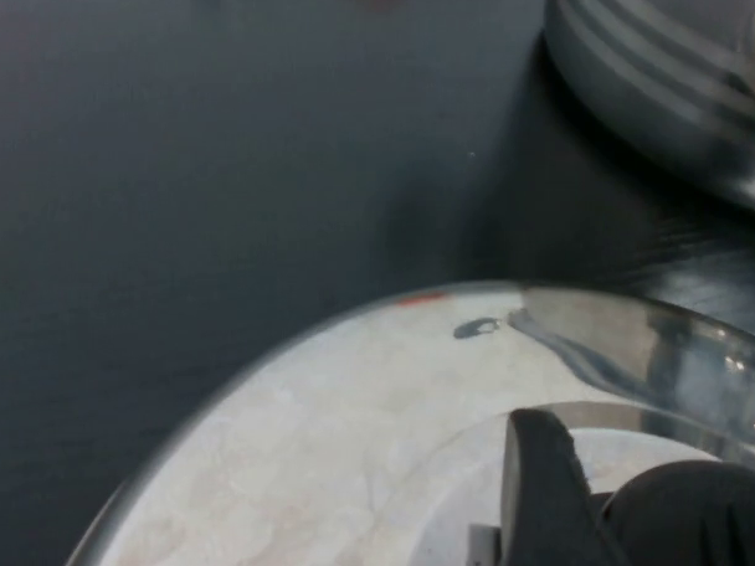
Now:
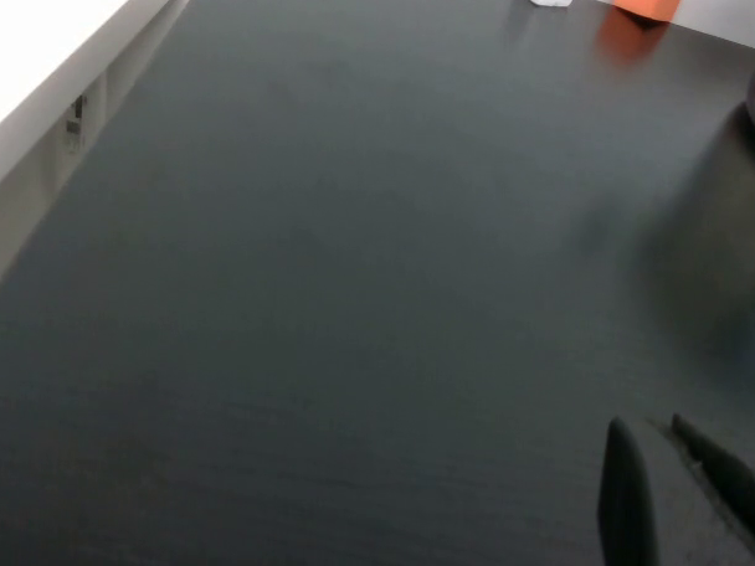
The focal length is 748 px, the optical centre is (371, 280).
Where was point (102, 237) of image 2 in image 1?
out of view
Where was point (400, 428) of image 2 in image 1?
out of view
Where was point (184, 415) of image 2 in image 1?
out of view
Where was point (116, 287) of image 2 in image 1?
out of view
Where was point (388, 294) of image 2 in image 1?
out of view
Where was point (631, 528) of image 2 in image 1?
on the gripper
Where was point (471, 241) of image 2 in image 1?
out of view
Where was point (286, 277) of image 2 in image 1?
out of view
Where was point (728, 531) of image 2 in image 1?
on the gripper
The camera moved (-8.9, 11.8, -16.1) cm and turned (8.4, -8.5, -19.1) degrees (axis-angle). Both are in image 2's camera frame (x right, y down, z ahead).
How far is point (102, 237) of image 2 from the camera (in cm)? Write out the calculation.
Match in image 1: out of view, so can't triangulate
Depth by eye: about 25.0 cm
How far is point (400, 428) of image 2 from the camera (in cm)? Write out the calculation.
Match in image 1: out of view, so can't triangulate
Depth by eye: about 22.0 cm
